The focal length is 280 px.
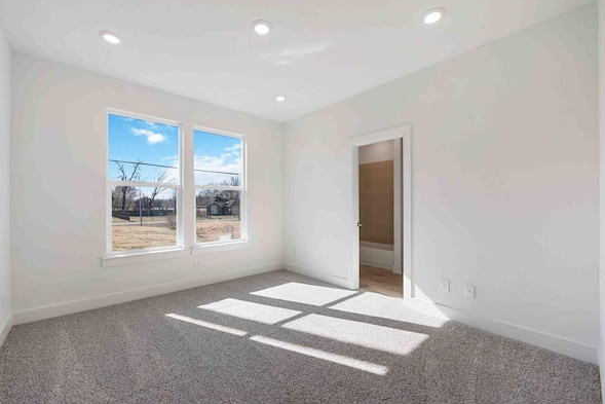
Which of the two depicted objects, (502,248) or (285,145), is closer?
(502,248)

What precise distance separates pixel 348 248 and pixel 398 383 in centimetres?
210

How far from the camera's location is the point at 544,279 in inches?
88.6

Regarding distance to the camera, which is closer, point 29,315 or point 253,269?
point 29,315

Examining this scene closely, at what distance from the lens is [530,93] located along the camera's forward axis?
2.32 m

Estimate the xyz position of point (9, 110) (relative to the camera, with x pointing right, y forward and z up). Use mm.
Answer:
(-2732, 2515, 851)

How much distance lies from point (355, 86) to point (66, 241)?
3.66 m

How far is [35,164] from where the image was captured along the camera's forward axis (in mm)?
2658

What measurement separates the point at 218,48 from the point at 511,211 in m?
2.98

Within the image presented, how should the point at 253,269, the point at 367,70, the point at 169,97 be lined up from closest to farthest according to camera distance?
the point at 367,70 < the point at 169,97 < the point at 253,269

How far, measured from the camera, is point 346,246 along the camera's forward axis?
3824mm

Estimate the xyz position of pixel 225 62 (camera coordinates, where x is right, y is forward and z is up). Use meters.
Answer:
(-0.79, 2.81, 1.42)

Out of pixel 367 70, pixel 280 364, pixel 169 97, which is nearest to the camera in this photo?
pixel 280 364

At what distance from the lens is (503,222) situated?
2441 millimetres

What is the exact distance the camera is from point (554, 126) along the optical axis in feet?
7.23

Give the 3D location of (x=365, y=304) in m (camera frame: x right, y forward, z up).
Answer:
(0.72, 3.16, -1.18)

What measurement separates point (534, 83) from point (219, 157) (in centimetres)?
367

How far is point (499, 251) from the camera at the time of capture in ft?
8.10

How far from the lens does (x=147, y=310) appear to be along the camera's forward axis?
2916 mm

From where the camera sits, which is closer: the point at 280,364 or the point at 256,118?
the point at 280,364

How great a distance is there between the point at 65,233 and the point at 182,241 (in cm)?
123

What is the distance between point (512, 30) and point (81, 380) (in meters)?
4.16

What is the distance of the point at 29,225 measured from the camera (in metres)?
2.61
